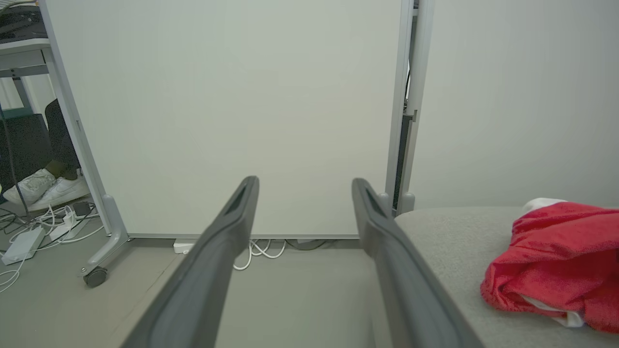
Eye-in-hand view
Operator: From the camera, how far is the seat seen at <455, 241>?
Robot: 36.2 centimetres
Operator: How far from the camera would you say pixel <158, 153> is?
Robot: 74.9 centimetres
Operator: Give the depth of pixel <62, 258> relative to the camera.
Robot: 87.0 centimetres
Operator: So how far away from us is pixel <97, 315> in this picture?
Robot: 64.6 centimetres
Operator: Measure how far pixel <169, 211> and the seat seen at <455, 241> are from each other.
Robot: 86.3 centimetres
